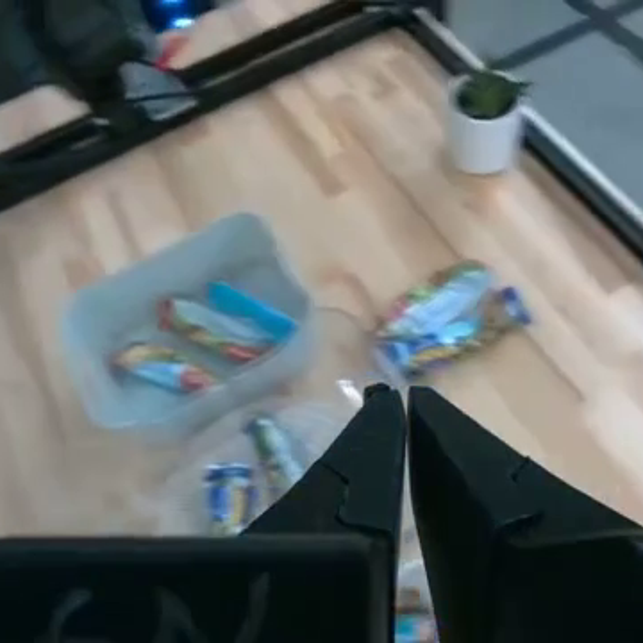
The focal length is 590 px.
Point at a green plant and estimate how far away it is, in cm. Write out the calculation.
Location: (492, 91)
Edges: (462, 85), (513, 105)
Span in pixels = √((513 - 462)² + (105 - 85)²) = 55 px
Physical span ≈ 5.4 cm
Depth = focal length · physical span / span in pixels = 590 · 5.4 / 55 = 57.9 cm
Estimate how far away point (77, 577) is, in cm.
3.4
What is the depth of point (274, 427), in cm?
47.3
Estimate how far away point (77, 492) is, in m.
0.496
